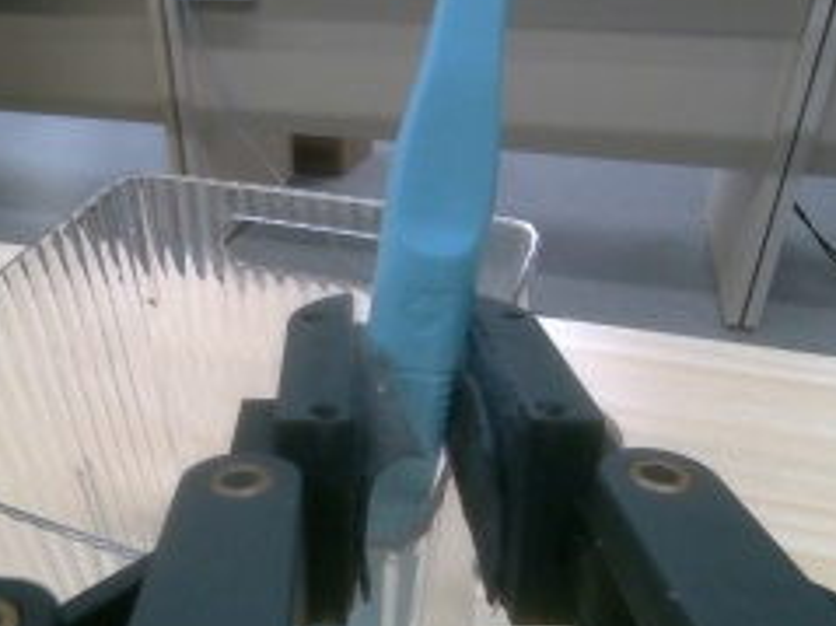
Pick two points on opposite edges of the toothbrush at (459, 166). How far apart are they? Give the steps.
True size ~ 1.1 cm
Edges: (396, 156), (496, 173)
Size in pixels = sqrt((496 - 396)**2 + (173 - 156)**2) = 101 px
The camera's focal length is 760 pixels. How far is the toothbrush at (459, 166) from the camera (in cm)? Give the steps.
Distance from the camera = focal length * true size / size in pixels = 760 * 1.1 / 101 = 8.3 cm
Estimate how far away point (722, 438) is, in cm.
27.9
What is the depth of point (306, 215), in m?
0.188
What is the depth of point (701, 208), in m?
2.018
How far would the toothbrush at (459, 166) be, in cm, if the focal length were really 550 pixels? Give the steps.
Distance from the camera = focal length * true size / size in pixels = 550 * 1.1 / 101 = 6.0 cm
